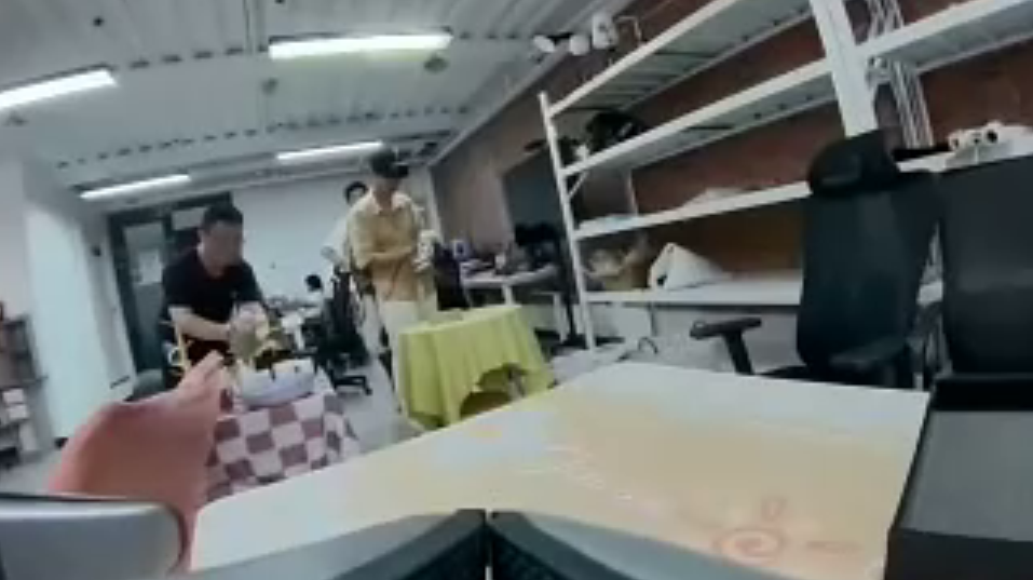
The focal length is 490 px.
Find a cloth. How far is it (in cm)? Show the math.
Location: (448, 354)
Opposite edges: (399, 386), (533, 338)
Apparent size = √((533 - 399)² + (386 - 338)²) = 142 px
Actual size ≈ 63.7 cm
Distance = focal length × actual size / apparent size = 490 × 63.7 / 142 = 219.8 cm
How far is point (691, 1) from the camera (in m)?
2.614
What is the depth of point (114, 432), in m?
0.686
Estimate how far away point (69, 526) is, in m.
0.108
